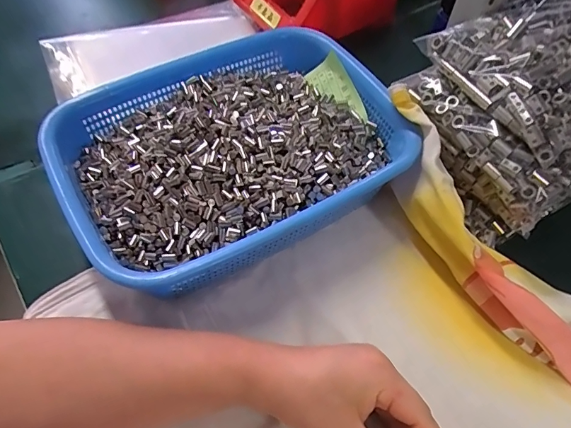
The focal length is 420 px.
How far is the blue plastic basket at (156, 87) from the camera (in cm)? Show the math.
Edges: (69, 221), (386, 86)
Real size ≈ 30.9 cm
Size in the image = sqrt((386 - 69)^2 + (221 - 86)^2) = 345 px
Distance = focal length * real size / size in the image = 420 * 30.9 / 345 = 37.6 cm
